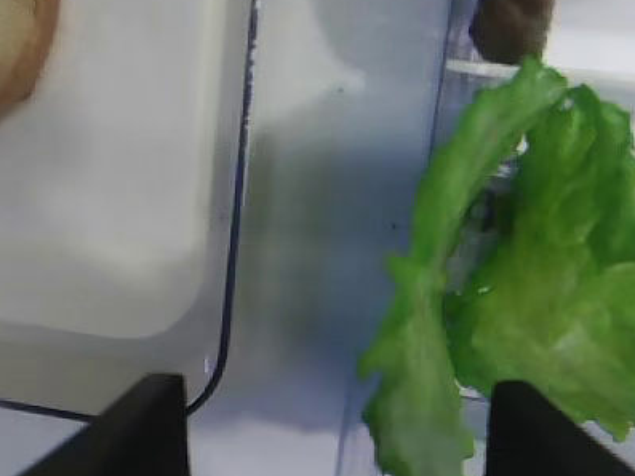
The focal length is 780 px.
Query: is the point at x=149, y=240 behind the point at x=551, y=261 depth-wise
Result: yes
Query: If you measured straight from the point at x=149, y=240 to the point at x=120, y=278 with a ruler, what would you get (cm)?
Result: 1.7 centimetres
Query: Range to the point at x=47, y=64 (cm)?
Result: 24.2 centimetres
Query: what depth is the point at x=47, y=195 at
Answer in cm.
Result: 25.1 centimetres
Query: What depth does the camera see the point at x=120, y=278 at (cm)?
Result: 25.4 centimetres
Query: Is it the point at x=250, y=334 or the point at x=154, y=456 that's closer to the camera?
Result: the point at x=154, y=456
Query: dist the point at x=154, y=456 to the point at x=47, y=195 (cm)?
Result: 16.8 centimetres
